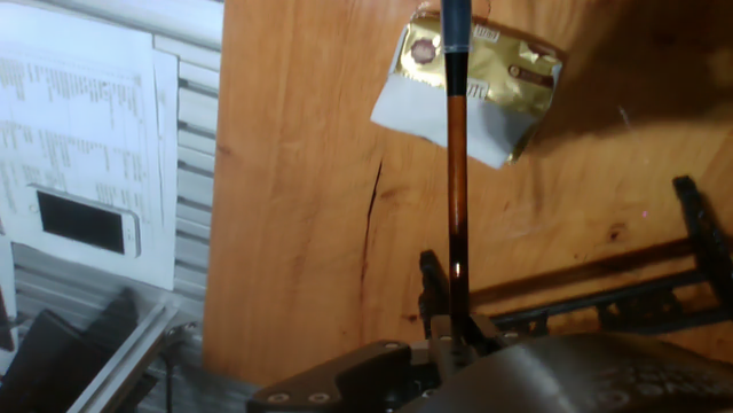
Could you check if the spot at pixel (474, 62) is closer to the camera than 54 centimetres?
Yep
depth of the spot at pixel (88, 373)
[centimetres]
72.8 centimetres
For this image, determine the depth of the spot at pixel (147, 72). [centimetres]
50.3 centimetres
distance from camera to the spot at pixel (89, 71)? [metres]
0.512 metres
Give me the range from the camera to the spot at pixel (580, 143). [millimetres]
455 millimetres
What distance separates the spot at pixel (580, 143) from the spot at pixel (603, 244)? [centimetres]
10.9 centimetres
